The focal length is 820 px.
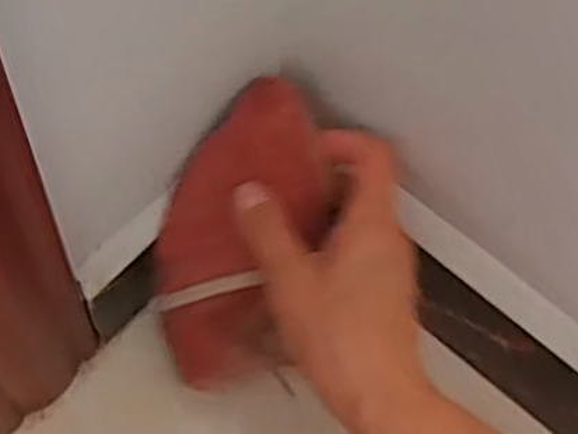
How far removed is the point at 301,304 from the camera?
1.124ft

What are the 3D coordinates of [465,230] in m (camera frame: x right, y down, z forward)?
(0.088, 0.007, 0.409)

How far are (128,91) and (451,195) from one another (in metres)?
0.163

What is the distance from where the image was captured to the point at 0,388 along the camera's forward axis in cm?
39.0

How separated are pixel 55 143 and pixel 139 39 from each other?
58 millimetres

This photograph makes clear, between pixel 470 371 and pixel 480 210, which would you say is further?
pixel 470 371

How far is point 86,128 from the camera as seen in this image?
1.183ft

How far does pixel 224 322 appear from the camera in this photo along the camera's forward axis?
1.277ft

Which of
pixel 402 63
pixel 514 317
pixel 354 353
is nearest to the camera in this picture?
pixel 354 353

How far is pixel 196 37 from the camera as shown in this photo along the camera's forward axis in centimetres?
36.5

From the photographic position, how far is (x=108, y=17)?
0.345 metres

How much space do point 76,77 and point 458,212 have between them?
0.193 metres

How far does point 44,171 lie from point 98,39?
2.44 inches

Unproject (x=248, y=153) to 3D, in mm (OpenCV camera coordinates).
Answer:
(-19, -30, 383)

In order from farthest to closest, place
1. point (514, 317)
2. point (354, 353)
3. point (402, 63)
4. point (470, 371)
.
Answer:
point (470, 371) → point (514, 317) → point (402, 63) → point (354, 353)

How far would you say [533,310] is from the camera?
0.409m

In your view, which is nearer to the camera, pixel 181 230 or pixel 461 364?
pixel 181 230

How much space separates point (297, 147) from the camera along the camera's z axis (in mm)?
376

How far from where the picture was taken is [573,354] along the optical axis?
406 mm

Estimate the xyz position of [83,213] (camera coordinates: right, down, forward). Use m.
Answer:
(-0.095, -0.002, 0.379)

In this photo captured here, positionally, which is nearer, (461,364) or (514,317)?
(514,317)

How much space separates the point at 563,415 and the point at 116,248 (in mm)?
258
